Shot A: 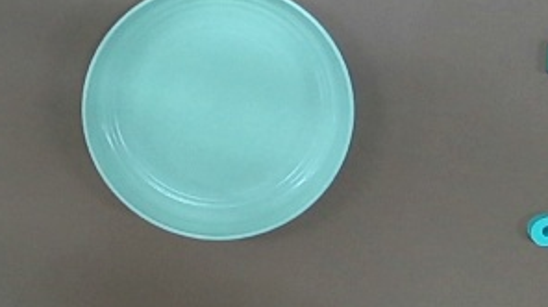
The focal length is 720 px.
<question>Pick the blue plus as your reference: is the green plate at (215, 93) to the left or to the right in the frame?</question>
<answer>left</answer>
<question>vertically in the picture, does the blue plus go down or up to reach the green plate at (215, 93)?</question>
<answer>up</answer>
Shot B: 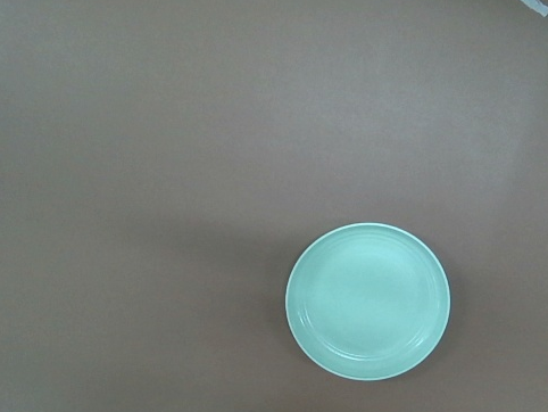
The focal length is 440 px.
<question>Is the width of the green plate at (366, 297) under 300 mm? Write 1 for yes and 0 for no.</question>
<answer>1</answer>
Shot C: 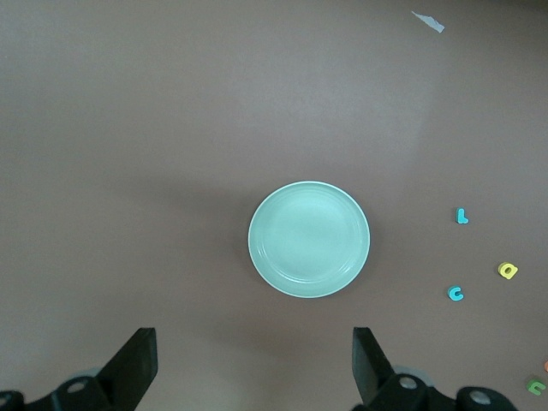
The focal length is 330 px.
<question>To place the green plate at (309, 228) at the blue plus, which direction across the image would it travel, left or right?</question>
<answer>right</answer>
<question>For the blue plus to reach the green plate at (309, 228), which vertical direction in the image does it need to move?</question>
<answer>up</answer>
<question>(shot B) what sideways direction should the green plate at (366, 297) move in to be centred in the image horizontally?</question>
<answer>left</answer>
